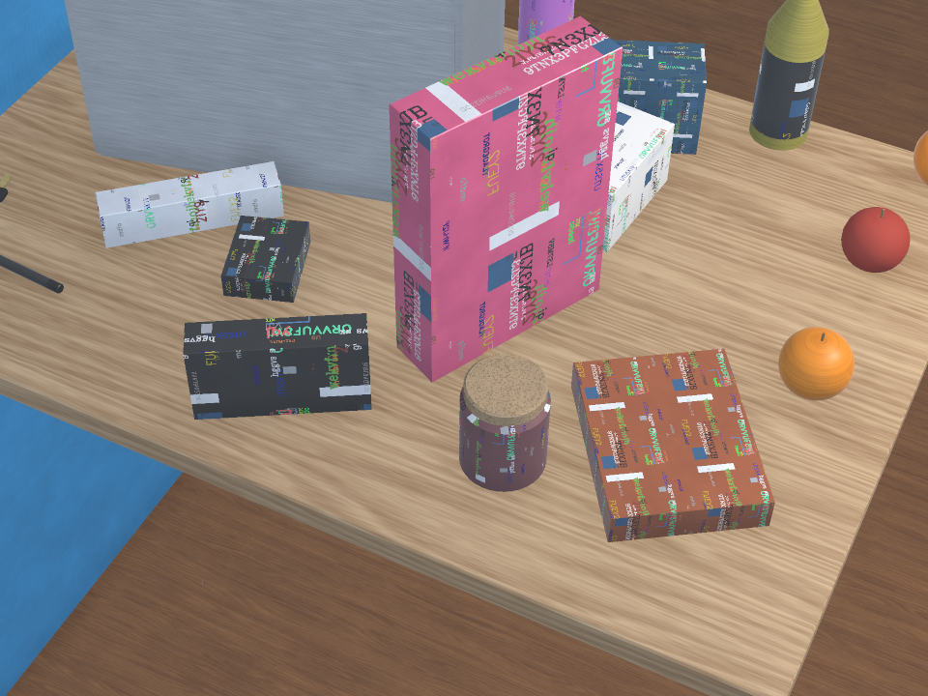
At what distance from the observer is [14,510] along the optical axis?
2.141 meters

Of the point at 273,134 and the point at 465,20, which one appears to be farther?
the point at 273,134

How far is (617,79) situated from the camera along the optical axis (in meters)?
1.400

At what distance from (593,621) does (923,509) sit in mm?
1343

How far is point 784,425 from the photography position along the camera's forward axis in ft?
4.844

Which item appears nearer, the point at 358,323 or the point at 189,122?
the point at 358,323

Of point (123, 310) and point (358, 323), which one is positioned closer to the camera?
point (358, 323)

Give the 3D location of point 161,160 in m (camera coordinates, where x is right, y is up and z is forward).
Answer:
(-0.318, 0.197, 1.708)

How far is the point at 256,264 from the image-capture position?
1.571 meters

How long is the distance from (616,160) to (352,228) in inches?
10.84

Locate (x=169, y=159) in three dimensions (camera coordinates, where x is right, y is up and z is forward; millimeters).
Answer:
(-309, 198, 1704)

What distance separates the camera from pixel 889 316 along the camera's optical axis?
5.156ft

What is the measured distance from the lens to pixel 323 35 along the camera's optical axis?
1.538 meters

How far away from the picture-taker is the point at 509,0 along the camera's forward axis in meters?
3.435

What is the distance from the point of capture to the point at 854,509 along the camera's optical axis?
1412mm

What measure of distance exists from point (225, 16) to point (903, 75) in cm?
206.4

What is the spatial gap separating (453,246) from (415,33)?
23.7 centimetres
